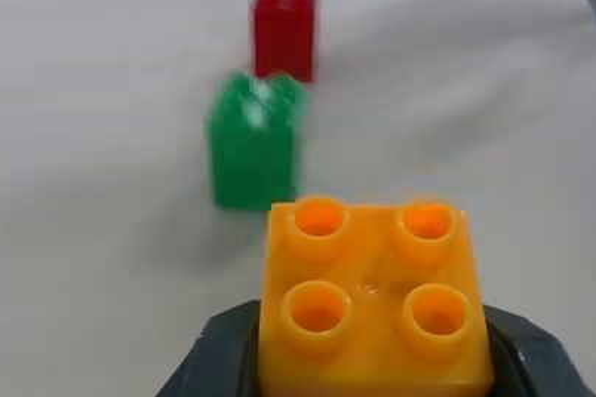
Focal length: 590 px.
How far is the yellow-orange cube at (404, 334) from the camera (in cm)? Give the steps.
Physical size: about 3.2 cm
Endpoints: (260, 334), (487, 334)
Apparent size = 487 - 260 = 227 px
Depth = focal length * physical size / apparent size = 590 * 3.2 / 227 = 8.3 cm
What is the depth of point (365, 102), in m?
0.27
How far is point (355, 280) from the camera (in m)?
0.09
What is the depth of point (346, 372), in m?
0.08
